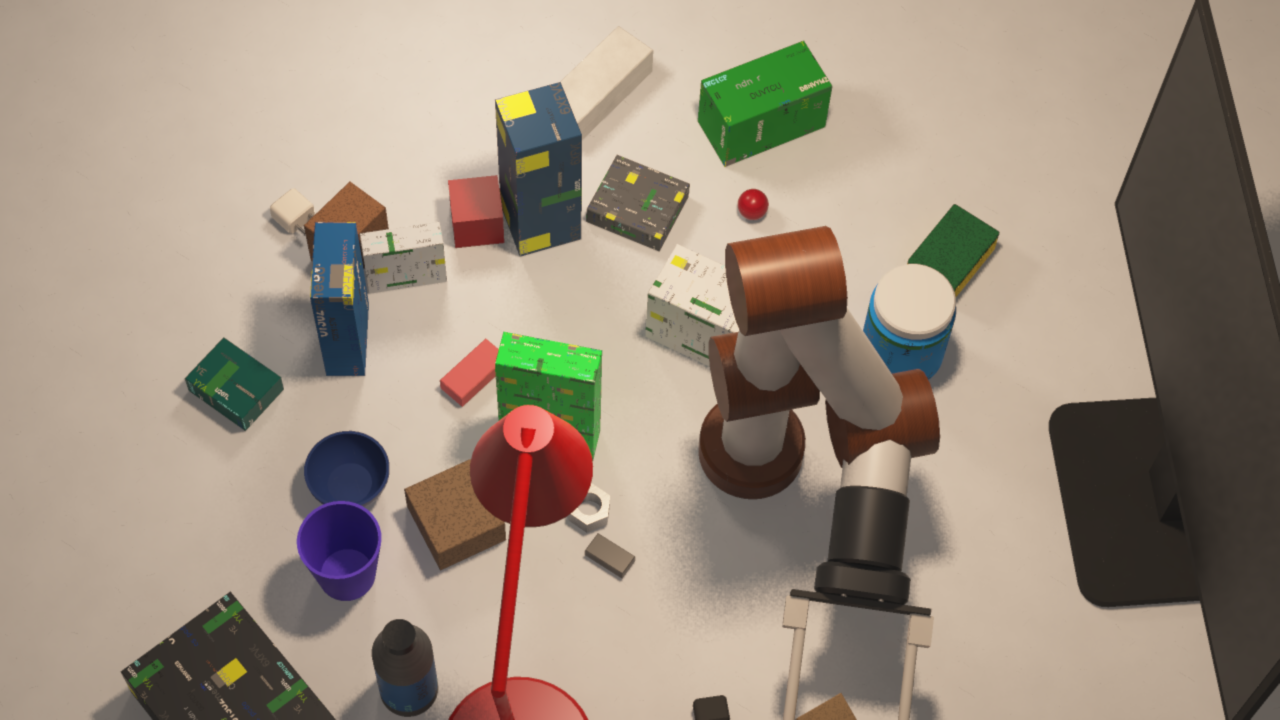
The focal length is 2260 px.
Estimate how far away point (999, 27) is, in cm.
251.4
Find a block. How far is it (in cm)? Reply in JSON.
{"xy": [606, 77], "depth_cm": 241.7}
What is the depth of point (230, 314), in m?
2.318
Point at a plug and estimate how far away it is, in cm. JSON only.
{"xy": [292, 211], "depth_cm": 235.0}
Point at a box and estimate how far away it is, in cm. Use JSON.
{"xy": [551, 381], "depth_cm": 211.4}
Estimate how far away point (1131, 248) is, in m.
2.226
